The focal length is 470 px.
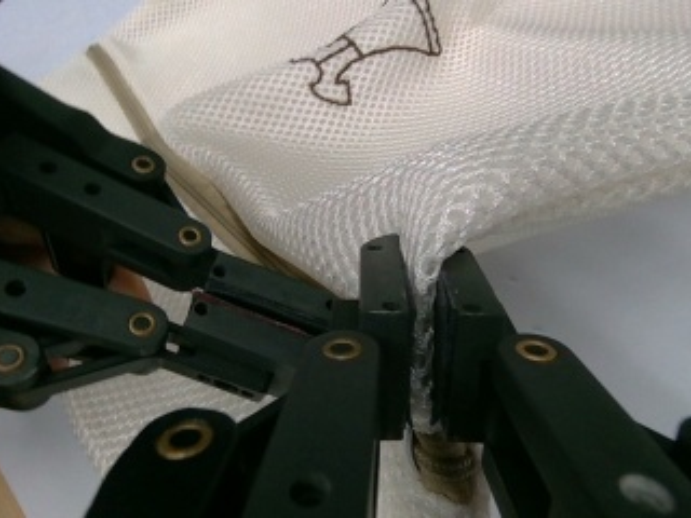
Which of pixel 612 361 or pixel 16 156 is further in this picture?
pixel 612 361

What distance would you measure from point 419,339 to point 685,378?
119mm

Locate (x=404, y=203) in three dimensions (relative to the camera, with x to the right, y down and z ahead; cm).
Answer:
(1.4, -1.3, 11.2)

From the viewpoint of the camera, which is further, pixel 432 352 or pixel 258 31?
pixel 258 31

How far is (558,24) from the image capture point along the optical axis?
216 mm

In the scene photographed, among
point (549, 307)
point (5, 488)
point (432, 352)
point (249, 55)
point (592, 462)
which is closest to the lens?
point (592, 462)

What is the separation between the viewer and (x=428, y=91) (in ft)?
0.721

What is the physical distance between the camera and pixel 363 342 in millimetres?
73

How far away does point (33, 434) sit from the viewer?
21.9cm

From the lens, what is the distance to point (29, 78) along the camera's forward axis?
0.352m

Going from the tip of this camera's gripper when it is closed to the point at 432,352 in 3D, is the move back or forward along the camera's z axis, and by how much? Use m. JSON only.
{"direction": "back", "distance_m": 0.023}

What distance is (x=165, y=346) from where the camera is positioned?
12.2cm

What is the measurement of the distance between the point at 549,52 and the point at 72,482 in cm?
28.2

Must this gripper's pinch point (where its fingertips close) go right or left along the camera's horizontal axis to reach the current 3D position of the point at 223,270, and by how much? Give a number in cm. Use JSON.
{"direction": "left", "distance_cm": 4.3}

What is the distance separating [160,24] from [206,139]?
131mm

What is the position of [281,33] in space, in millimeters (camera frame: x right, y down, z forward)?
(-36, -130, 272)

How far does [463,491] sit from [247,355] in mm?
54

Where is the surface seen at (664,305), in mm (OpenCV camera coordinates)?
(114, 17, 161)

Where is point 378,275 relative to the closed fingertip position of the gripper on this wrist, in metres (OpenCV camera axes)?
(-0.008, -0.003, -0.022)

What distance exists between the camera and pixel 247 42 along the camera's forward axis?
10.90 inches

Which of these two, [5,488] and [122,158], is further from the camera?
[5,488]

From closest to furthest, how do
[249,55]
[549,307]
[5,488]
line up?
[549,307] → [5,488] → [249,55]

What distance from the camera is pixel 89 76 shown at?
0.296 m

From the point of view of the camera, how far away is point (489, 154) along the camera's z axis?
10.4 centimetres

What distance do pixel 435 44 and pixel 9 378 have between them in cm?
21.1

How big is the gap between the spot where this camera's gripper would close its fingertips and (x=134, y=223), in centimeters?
7.4
